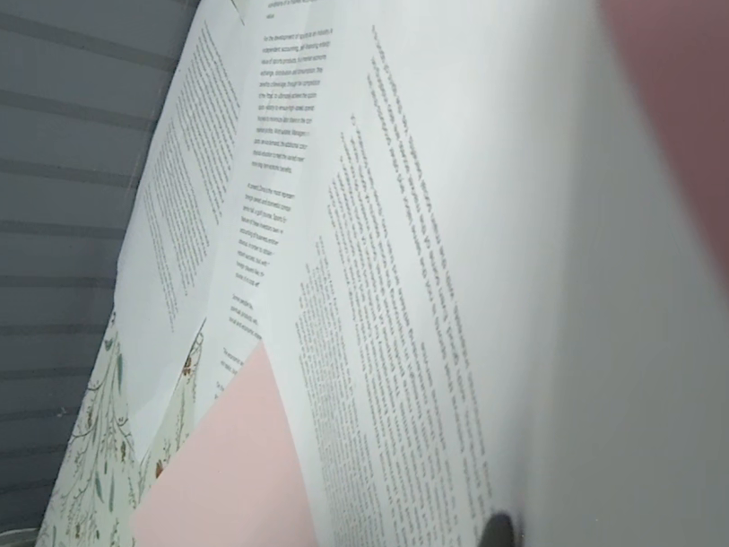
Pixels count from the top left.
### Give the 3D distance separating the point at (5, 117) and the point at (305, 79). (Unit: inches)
Approx. 11.9 in.

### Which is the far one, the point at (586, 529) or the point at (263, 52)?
The point at (263, 52).

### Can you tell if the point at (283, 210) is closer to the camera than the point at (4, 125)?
Yep.

